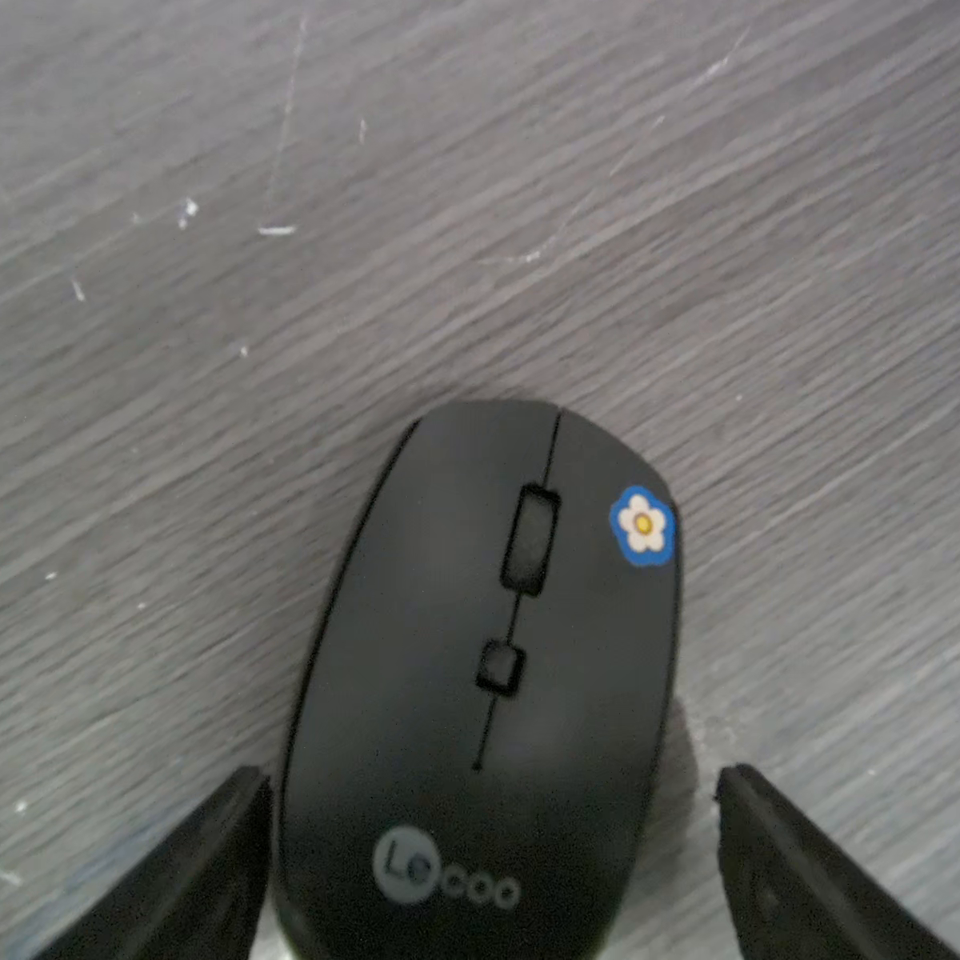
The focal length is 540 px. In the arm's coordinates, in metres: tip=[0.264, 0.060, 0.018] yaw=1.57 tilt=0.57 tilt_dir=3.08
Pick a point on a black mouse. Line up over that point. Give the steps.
Black mouse: pixel (479, 666)
Where the gripper would land: (508, 790)
Offset right in the image ~ -0.005 m
Offset up in the image ~ 0.024 m
Image right, in the arm's axes = (cos(yaw), sin(yaw)) = (cos(1.57), sin(1.57)) = (0.001, 1.000)
Image up, in the arm's axes = (-sin(yaw), cos(yaw)) = (-1.000, 0.001)
Move = offset right * image right + offset up * image up = -0.005 * (0.001, 1.000) + 0.024 * (-1.000, 0.001) = (-0.024, -0.005) m
Target = tip + move = (0.264, 0.060) + (-0.024, -0.005) = (0.240, 0.055) m
Length of the move = sqrt((-0.024)**2 + (-0.005)**2) = 0.025 m
Already lined up (within 0.02 m)? 0.025 >= 0.02, so no
